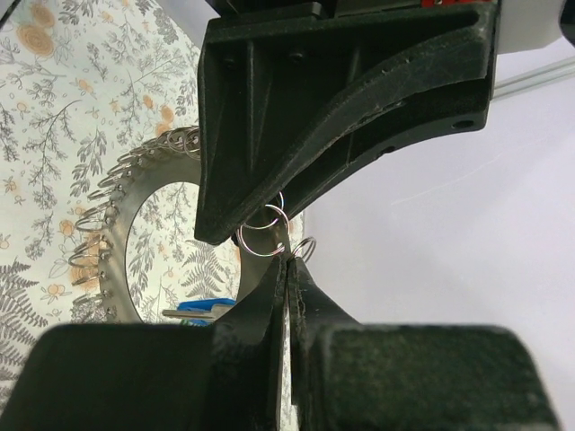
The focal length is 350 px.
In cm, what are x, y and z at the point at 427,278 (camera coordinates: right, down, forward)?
(29.4, 12.8, 75.6)

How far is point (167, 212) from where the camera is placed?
549mm

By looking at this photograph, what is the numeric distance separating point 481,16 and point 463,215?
2.485 ft

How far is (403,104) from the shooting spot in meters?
0.137

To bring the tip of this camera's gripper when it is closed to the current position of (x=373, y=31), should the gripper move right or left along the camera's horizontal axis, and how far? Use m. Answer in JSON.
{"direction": "right", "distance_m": 0.026}

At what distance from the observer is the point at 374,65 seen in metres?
0.113

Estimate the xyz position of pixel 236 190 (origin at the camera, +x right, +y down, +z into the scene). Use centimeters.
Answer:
(-2.1, -1.1, 14.0)

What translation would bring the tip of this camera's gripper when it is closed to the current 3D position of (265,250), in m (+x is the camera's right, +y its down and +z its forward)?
(-0.011, -0.005, 0.009)

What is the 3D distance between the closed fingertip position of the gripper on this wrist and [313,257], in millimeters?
790

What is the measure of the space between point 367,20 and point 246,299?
89 mm

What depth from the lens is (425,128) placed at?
0.141m

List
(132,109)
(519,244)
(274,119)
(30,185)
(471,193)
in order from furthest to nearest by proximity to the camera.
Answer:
(471,193) > (519,244) > (132,109) > (30,185) > (274,119)

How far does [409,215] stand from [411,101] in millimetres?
742

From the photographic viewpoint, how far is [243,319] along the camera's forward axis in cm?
8.2

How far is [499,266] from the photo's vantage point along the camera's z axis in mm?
694

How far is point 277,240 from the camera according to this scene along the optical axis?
6.14 inches

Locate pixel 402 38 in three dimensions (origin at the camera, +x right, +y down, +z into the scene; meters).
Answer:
(0.034, -0.055, 0.105)

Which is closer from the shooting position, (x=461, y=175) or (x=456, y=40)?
(x=456, y=40)

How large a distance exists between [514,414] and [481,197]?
0.844m

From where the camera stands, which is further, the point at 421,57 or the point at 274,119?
the point at 274,119

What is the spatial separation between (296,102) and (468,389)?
0.115 meters

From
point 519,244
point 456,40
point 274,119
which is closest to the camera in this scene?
point 456,40

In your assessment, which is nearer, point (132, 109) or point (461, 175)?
point (132, 109)

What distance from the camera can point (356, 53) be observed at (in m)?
0.113

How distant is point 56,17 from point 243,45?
479mm

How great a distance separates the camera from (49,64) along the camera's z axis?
43.3 cm

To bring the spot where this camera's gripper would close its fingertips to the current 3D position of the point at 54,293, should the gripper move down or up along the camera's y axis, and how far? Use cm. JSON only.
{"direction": "down", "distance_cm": 6.3}
